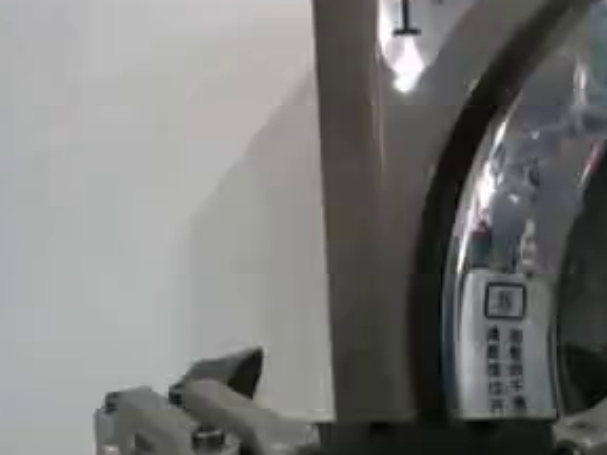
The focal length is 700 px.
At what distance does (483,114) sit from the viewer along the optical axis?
448 millimetres

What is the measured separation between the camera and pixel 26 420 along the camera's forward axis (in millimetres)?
1228

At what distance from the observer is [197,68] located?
47.46 inches

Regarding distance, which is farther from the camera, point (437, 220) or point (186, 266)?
point (186, 266)

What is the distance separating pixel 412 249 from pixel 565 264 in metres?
0.101

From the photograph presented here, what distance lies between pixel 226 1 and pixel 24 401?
754 mm

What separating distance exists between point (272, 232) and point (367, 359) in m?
0.705

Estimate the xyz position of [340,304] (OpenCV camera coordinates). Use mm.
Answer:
(28, 55, 503)

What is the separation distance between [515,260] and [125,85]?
0.940m

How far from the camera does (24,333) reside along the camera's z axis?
123.3 cm

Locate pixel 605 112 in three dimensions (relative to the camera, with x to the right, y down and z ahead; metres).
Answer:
(0.195, -0.074, 0.425)

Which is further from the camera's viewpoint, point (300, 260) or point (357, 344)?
point (300, 260)

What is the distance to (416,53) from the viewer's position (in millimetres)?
452

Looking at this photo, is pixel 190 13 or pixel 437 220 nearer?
pixel 437 220

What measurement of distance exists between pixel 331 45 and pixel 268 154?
0.706m

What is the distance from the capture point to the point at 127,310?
121.1cm

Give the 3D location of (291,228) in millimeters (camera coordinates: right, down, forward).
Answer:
(-16, 1, 1179)

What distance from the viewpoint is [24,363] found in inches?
48.47

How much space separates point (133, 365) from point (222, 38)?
570 mm

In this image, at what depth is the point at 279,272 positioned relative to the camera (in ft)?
3.873

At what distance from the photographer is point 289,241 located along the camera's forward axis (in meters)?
1.179
